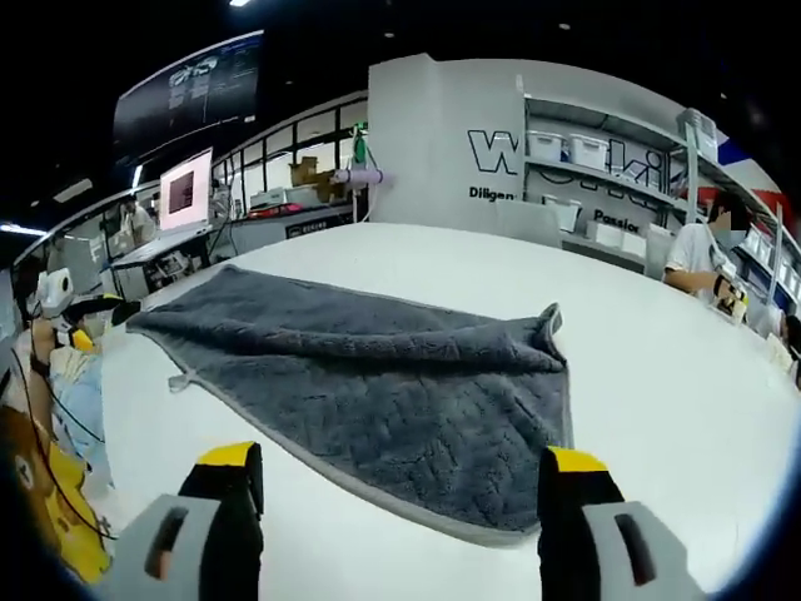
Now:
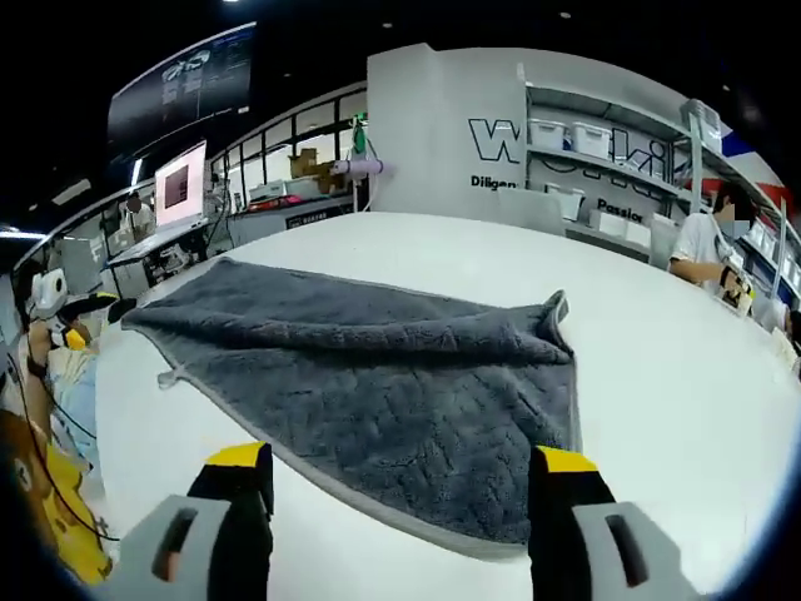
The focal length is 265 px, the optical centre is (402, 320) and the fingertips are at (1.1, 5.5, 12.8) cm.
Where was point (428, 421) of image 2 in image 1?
[434, 423]
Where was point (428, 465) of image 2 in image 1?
[435, 461]
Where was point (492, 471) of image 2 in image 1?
[492, 468]
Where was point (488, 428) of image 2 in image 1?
[488, 430]
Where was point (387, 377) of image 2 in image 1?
[395, 384]
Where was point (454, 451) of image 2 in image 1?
[458, 449]
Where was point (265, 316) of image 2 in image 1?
[276, 324]
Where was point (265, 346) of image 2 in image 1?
[278, 353]
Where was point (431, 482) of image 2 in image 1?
[438, 477]
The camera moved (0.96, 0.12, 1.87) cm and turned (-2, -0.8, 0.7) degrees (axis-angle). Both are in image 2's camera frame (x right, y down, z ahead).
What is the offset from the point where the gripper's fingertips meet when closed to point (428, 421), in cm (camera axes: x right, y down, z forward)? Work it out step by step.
Same point in image 1: (434, 423)
Lens distortion: small
Without the rotation = (434, 423) rotated by (2, 0.8, -0.7) degrees = (439, 412)
Disparity in x = 439 - 428 = 11 px
Pixels from centre = 439 - 402 = 37 px
Depth = (focal length * move right - pixels from centre * move ahead) / disparity = (265 * 0.96 - 37 * 1.87) / 11 = (254.4 - 69.19) / 11 = 185.21 / 11 = 16.8 cm
Right of the camera: about 1.8 cm
Down from the camera: about 6.7 cm
Offset = (right, down, depth) - fingertips = (1.8, 6.7, 16.8) - (1.1, 5.5, 12.8) = (0.7, 1.2, 4.0) cm
If I closed now, would that point be between the fingertips? no
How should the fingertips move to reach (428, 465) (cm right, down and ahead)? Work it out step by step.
Same point in image 1: (435, 461)
Lens distortion: too large to triangulate
Estimated depth: about 14.3 cm
Right of the camera: about 1.6 cm
Down from the camera: about 8.7 cm
Offset = (right, down, depth) - fingertips = (1.6, 8.7, 14.3) - (1.1, 5.5, 12.8) = (0.5, 3.2, 1.5) cm
If I closed now, would that point be between the fingertips? no
